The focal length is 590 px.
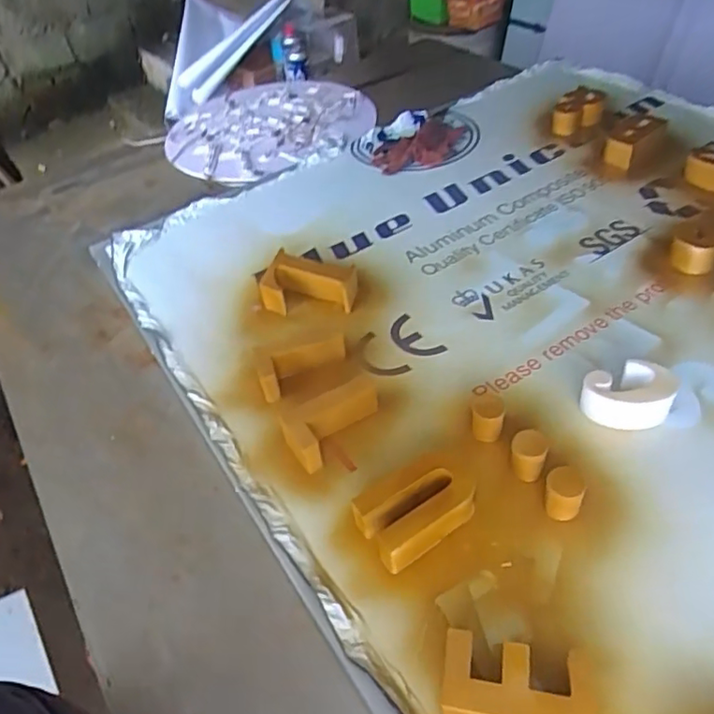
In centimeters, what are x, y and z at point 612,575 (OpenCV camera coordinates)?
(23.0, 19.7, 53.2)

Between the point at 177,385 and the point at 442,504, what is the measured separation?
366 millimetres

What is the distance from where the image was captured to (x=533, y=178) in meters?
1.013

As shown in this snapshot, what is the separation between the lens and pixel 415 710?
459 millimetres

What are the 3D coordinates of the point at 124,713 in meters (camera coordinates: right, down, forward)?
(-0.200, 0.307, 0.507)

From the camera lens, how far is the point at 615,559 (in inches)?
21.45

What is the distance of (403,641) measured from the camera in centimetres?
49.9

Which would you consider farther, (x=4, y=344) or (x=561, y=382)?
(x=4, y=344)

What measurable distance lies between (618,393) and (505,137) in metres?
0.761

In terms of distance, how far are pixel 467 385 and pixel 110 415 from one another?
1.443ft

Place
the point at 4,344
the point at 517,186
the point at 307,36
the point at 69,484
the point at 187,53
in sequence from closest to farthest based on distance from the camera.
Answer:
the point at 69,484, the point at 4,344, the point at 517,186, the point at 307,36, the point at 187,53

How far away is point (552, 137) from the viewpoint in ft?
3.671

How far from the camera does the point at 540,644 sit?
0.491 m

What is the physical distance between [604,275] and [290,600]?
0.589 metres

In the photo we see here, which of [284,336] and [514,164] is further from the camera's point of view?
[514,164]

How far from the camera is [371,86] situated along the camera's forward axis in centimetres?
148.5

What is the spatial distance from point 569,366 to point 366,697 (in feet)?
1.392

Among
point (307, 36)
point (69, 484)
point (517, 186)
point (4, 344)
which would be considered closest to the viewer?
point (69, 484)

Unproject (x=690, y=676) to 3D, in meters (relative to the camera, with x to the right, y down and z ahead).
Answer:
(0.260, 0.249, 0.462)

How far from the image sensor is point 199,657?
1.772 ft

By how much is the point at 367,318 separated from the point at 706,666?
507 mm

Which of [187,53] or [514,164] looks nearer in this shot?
[514,164]

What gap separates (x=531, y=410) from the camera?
2.155ft
